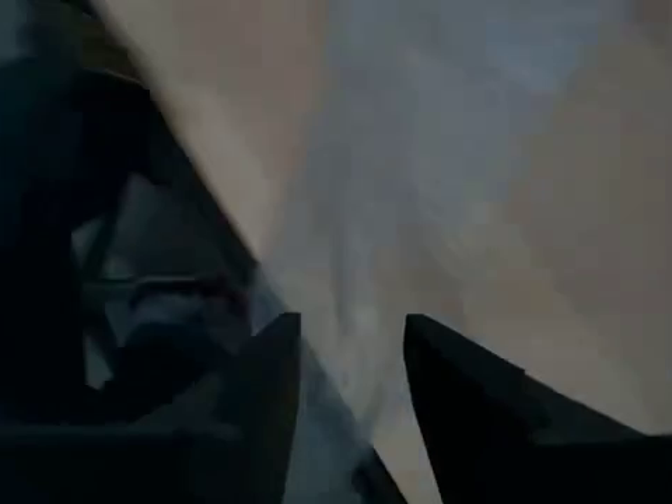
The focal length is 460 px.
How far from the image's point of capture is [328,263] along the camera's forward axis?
244 millimetres

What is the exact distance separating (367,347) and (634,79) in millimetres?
172

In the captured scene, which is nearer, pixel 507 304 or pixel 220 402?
pixel 220 402

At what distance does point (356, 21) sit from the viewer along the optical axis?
23.3cm

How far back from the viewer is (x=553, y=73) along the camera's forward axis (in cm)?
21.1

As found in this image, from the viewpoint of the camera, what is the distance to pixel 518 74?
0.215 m

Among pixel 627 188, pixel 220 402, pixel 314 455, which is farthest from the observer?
pixel 314 455

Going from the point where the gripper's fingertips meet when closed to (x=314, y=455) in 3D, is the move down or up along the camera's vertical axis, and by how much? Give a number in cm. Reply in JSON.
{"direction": "down", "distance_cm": 9.5}

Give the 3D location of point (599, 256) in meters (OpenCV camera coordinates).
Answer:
(0.118, 0.002, 0.210)

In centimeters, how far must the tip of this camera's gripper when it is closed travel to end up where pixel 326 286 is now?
13.5

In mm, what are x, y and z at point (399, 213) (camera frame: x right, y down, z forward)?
(32, -19, 233)

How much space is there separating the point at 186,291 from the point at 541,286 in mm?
192

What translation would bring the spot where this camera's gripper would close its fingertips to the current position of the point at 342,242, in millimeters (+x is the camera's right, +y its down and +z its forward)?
(-1, -24, 132)

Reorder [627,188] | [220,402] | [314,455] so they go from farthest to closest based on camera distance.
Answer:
[314,455]
[627,188]
[220,402]

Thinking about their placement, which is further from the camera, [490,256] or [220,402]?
[490,256]

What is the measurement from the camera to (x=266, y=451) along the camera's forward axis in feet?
0.204

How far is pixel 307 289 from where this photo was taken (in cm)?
24.8

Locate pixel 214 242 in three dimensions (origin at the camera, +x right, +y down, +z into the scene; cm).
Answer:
(-7.1, -0.5, 26.1)

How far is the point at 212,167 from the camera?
25.9cm

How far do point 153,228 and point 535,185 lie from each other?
0.212m

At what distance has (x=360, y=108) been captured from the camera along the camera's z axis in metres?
0.235

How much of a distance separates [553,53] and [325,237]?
13.6cm

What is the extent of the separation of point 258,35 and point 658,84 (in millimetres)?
192

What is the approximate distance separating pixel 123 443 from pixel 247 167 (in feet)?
0.761

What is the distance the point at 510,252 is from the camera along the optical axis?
220 millimetres

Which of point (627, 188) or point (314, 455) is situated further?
point (314, 455)

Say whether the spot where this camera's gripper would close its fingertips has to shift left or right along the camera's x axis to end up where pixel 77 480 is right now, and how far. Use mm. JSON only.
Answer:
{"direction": "left", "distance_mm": 24}
